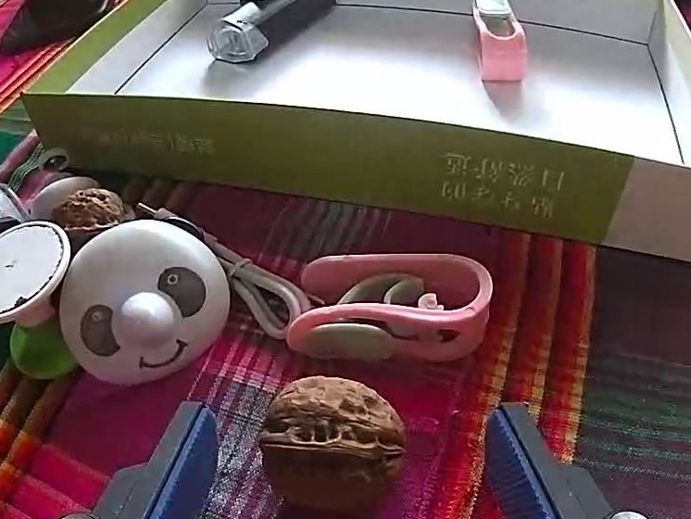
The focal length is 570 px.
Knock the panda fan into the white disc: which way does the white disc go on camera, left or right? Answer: left
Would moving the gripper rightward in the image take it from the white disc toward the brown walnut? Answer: yes
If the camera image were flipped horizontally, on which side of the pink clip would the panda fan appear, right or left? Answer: right
